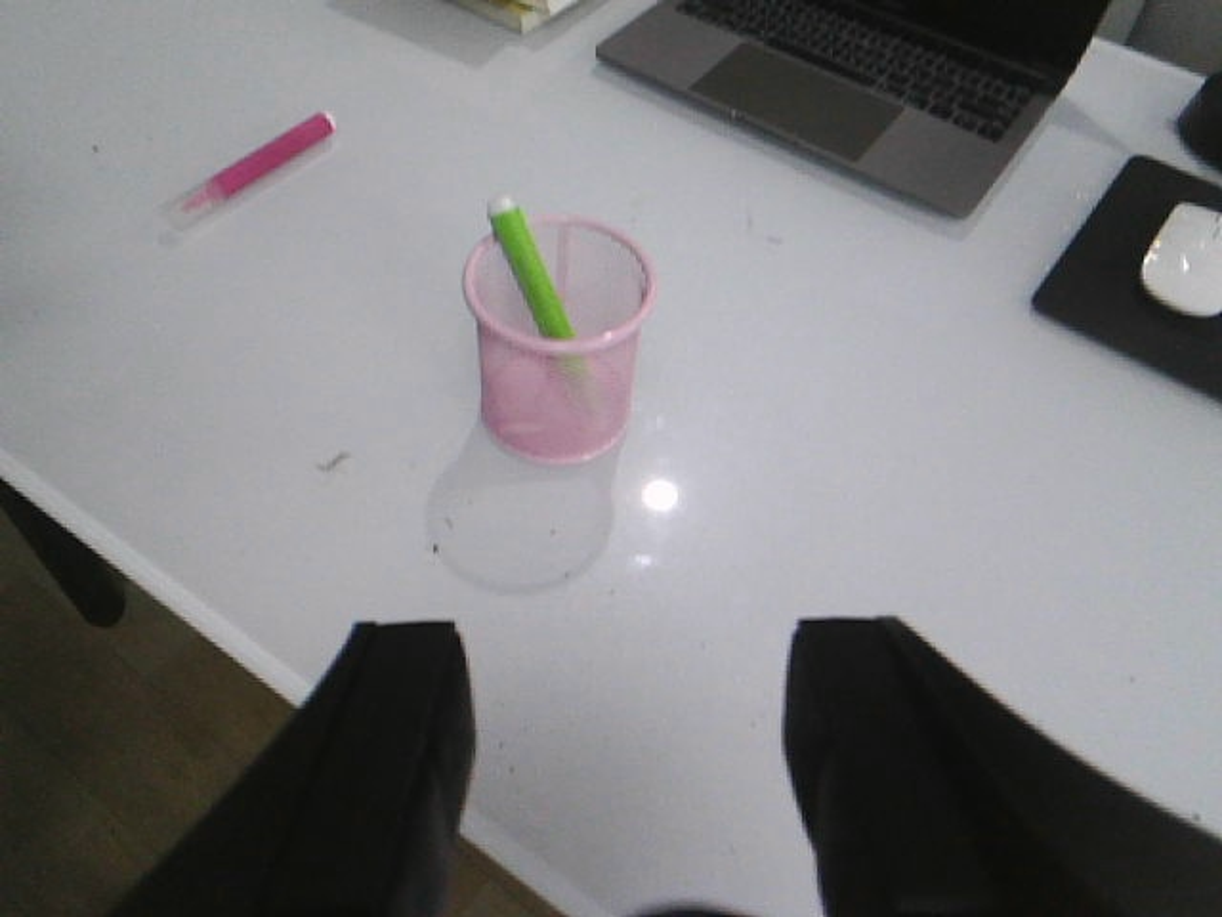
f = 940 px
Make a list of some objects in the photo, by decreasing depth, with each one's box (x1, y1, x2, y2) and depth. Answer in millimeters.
gray laptop: [598, 0, 1109, 216]; 688 mm
pink marker: [172, 113, 334, 224]; 618 mm
black mouse pad: [1033, 157, 1222, 399]; 589 mm
white computer mouse: [1142, 203, 1222, 317]; 580 mm
pink cup: [464, 218, 655, 464]; 444 mm
green marker: [489, 197, 575, 338]; 433 mm

